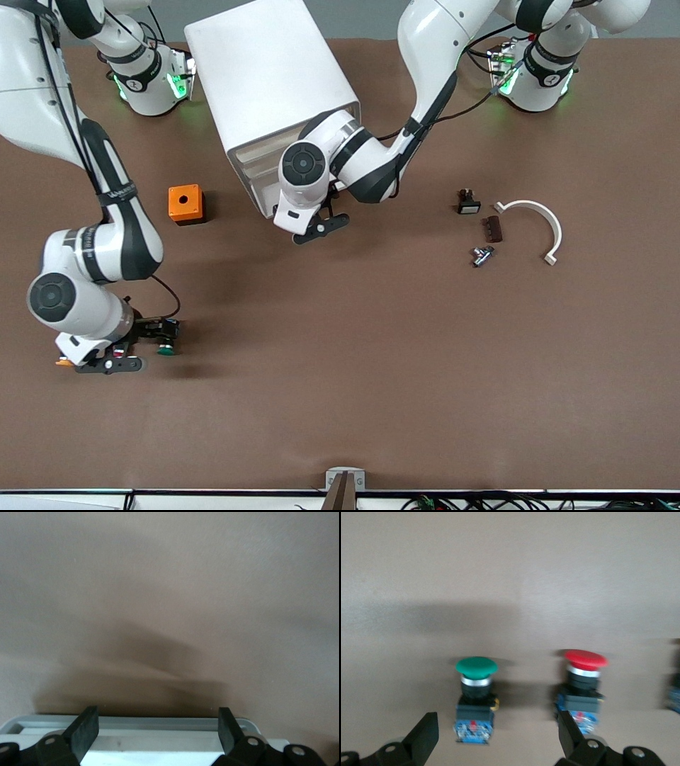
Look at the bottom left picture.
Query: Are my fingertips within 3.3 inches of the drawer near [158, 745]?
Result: Yes
